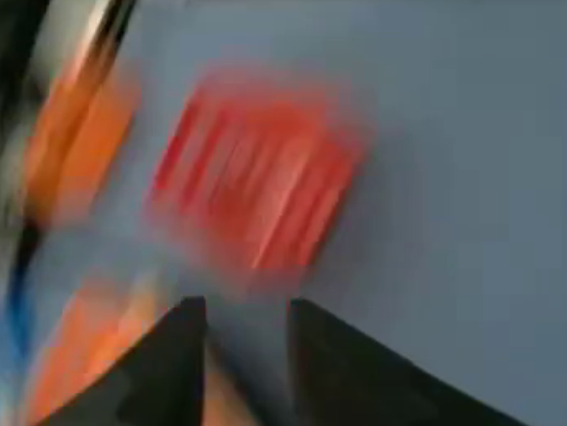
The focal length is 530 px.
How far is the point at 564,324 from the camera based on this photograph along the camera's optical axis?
26.1 cm

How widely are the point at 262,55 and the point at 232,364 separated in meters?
0.254

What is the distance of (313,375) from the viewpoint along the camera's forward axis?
0.278ft

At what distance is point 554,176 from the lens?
0.930 feet

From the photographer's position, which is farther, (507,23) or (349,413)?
(507,23)

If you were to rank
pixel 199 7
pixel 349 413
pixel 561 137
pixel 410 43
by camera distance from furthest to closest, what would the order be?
pixel 199 7
pixel 410 43
pixel 561 137
pixel 349 413

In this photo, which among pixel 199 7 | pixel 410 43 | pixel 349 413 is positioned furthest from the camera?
pixel 199 7

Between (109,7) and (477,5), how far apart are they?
50.4 cm

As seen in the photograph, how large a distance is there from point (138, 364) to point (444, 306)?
251 millimetres

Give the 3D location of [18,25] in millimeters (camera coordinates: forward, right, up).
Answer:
(917, -483, 345)

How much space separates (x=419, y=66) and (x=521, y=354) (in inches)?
7.14

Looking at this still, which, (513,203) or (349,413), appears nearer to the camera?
(349,413)

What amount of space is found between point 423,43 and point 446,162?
85mm

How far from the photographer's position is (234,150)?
431 mm

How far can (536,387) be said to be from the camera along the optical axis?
0.260 metres

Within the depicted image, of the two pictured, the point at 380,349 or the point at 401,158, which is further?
the point at 401,158

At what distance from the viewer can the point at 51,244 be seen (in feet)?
2.047

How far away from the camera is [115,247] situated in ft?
1.715

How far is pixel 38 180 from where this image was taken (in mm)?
651

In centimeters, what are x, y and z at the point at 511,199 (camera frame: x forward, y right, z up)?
(29.2, 11.4, 0.6)

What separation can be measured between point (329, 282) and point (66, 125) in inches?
16.90

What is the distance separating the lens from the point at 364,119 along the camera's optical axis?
1.207 feet

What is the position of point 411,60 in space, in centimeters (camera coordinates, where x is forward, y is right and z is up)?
(35.8, 8.0, 9.7)
